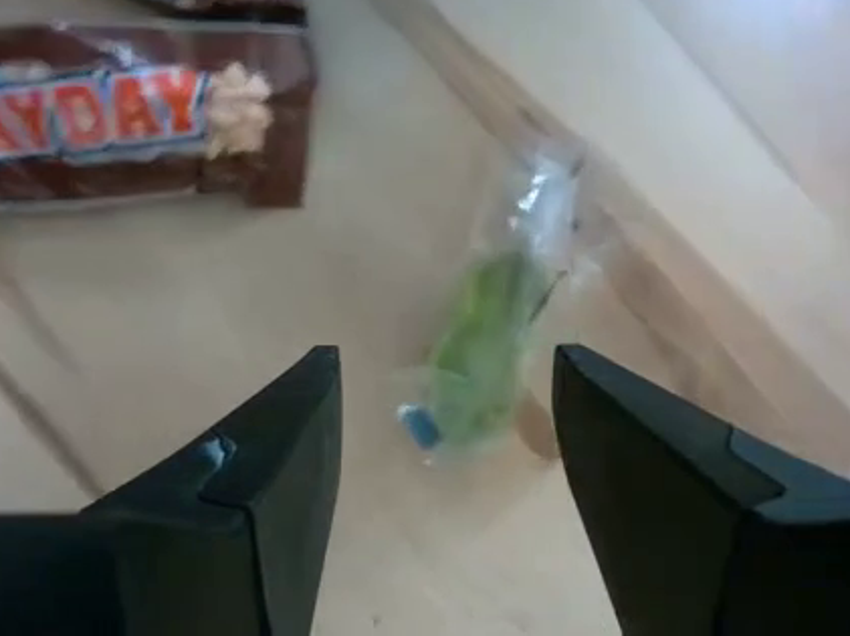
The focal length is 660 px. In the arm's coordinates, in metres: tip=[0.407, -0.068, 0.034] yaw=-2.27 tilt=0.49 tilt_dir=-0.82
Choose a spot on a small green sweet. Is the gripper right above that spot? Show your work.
Small green sweet: pixel (479, 338)
Going straight down, the gripper lands at: (440, 373)
Error right in the image ≈ 0.009 m
Error up in the image ≈ 0.008 m
Image right, in the arm's axes = (cos(yaw), sin(yaw)) = (cos(-2.27), sin(-2.27)) = (-0.644, -0.765)
Image up, in the arm's axes = (-sin(yaw), cos(yaw)) = (0.765, -0.644)
Move = error right * image right + error up * image up = 0.009 * (-0.644, -0.765) + 0.008 * (0.765, -0.644) = (0.000, -0.012) m
Target = tip + move = (0.407, -0.068) + (0.000, -0.012) = (0.407, -0.080) m
Distance to move = sqrt(0.000^2 + (-0.012)^2) = 0.012 m
Lined up (within 0.02 m)? 0.012 < 0.02, so yes
